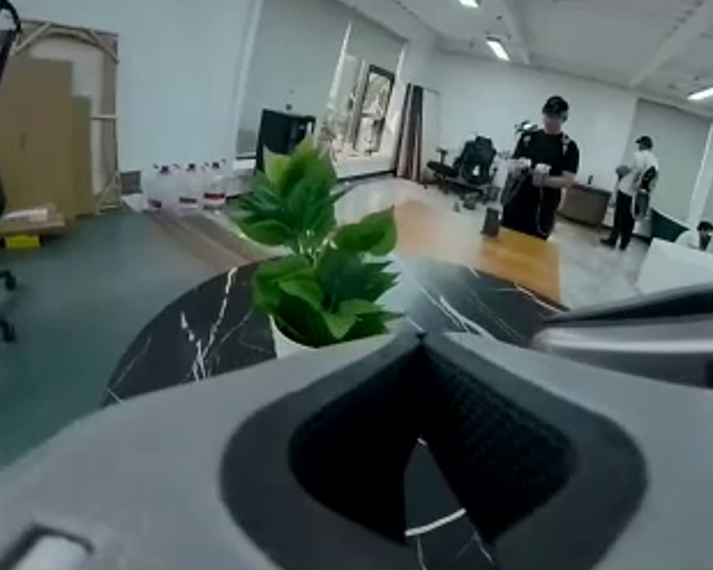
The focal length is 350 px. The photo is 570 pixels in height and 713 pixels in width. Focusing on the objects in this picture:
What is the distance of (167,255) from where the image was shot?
6.640 ft

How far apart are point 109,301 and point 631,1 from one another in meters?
4.46

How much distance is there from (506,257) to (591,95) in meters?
4.49

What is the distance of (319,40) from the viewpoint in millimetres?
3597

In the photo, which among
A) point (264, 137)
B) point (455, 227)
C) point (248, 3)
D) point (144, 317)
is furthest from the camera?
point (264, 137)

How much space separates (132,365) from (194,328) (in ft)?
0.33

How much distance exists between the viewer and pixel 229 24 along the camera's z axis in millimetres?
2497

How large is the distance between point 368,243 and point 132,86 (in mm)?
2778

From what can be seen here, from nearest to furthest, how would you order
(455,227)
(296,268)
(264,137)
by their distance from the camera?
1. (296,268)
2. (455,227)
3. (264,137)

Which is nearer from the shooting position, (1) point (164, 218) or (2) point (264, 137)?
(1) point (164, 218)

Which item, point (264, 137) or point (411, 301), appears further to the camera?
point (264, 137)

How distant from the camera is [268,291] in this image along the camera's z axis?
0.38m

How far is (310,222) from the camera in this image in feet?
1.35

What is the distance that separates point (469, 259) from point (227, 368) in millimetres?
1308

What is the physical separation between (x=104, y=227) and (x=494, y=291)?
237.5 centimetres

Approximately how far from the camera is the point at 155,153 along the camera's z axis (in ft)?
8.51

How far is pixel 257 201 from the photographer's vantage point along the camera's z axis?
0.41 metres

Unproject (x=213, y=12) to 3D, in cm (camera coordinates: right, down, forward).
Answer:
(-133.5, -217.0, 231.2)

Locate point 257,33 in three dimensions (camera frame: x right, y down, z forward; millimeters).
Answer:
(-1096, -2382, 2845)

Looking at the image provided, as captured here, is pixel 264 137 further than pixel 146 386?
Yes

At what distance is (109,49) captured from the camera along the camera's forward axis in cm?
184.6

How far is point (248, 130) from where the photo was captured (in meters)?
3.42

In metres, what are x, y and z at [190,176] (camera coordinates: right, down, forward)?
(-1.480, -0.867, 2.893)
